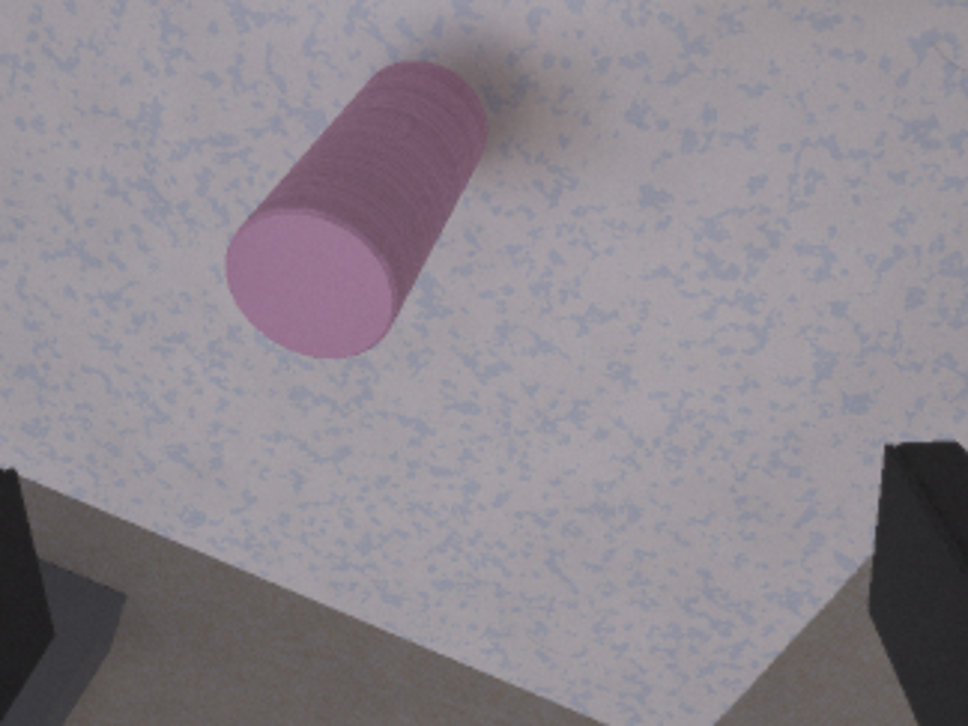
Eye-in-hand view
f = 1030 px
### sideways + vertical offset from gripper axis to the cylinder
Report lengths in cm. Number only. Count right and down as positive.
[-2.7, -0.3]

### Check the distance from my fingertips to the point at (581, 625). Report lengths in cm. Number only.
28.2

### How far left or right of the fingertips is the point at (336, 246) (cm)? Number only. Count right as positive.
-3.1

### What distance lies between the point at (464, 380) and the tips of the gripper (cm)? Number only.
21.4

